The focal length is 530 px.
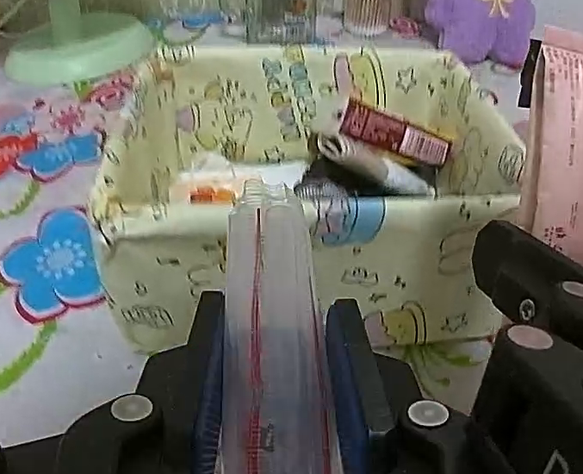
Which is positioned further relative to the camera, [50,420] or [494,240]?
[50,420]

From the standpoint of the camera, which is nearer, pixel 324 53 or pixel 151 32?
pixel 324 53

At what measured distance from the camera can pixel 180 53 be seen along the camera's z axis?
0.301 metres

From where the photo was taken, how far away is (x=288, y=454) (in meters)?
0.089

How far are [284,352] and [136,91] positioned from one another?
0.204 meters

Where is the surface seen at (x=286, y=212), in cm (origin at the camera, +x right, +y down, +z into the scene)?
(-0.1, -0.6, 12.3)

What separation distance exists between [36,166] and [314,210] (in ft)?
0.907

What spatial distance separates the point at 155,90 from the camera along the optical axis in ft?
0.960

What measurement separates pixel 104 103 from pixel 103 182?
28.3 cm

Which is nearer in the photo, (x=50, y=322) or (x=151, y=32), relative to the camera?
(x=50, y=322)

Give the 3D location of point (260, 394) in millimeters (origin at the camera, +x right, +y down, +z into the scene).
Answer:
(-6, 29, 96)

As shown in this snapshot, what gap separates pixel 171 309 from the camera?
22.6 centimetres

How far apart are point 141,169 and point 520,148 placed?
0.607 ft

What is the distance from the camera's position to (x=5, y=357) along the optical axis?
9.92 inches

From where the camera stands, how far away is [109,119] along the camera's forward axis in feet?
1.425

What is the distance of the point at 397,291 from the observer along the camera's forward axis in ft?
0.760

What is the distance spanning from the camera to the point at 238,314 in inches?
4.16

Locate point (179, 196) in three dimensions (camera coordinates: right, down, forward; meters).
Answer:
(-0.060, -0.021, 0.279)

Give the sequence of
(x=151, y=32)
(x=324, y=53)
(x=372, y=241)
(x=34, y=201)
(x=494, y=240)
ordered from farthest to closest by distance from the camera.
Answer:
(x=151, y=32) > (x=34, y=201) > (x=324, y=53) > (x=372, y=241) > (x=494, y=240)

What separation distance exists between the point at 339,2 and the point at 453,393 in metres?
0.540

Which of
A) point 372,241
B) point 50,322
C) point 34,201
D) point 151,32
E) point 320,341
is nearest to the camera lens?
point 320,341

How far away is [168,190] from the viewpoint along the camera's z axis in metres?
0.296

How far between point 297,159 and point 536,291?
262 mm
